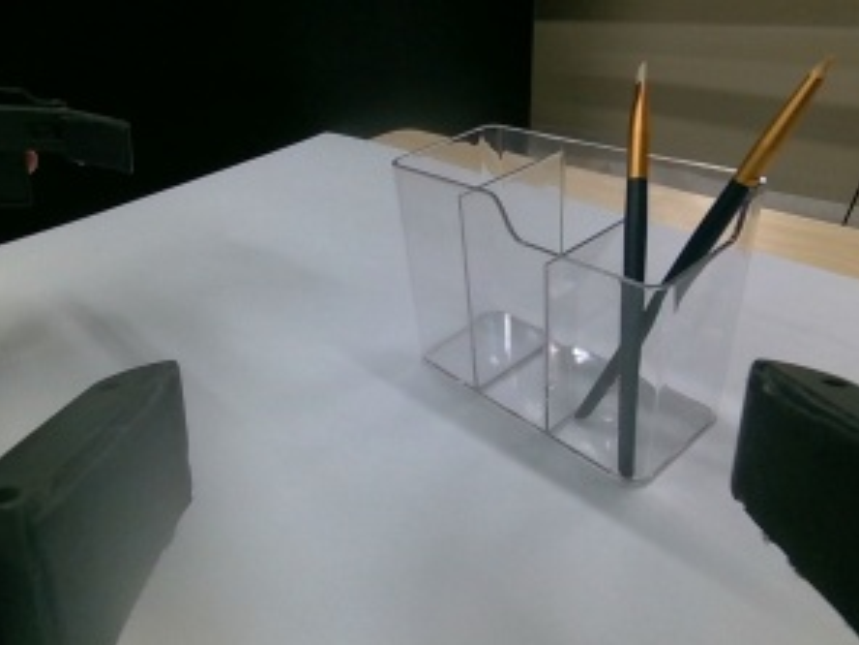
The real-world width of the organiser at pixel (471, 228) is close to 131 mm.
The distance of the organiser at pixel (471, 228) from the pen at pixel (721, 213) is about 84 mm.
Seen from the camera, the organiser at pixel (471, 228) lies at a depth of 234 mm.
